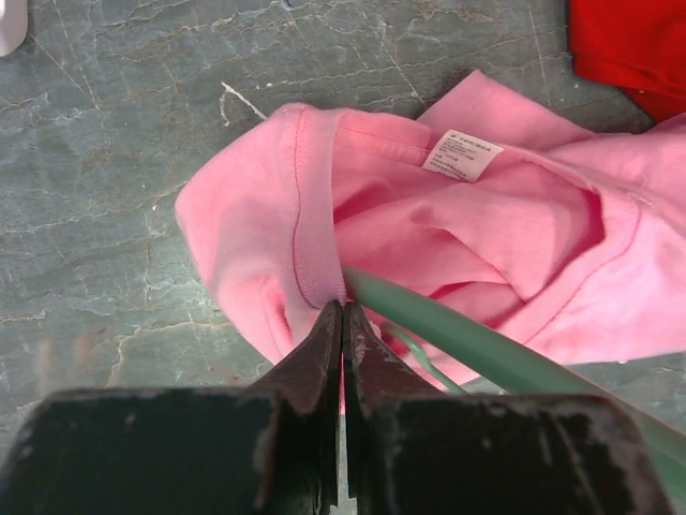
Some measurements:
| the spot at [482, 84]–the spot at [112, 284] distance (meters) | 0.264 |
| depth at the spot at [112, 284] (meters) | 0.266 |
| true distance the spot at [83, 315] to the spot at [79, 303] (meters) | 0.009 |
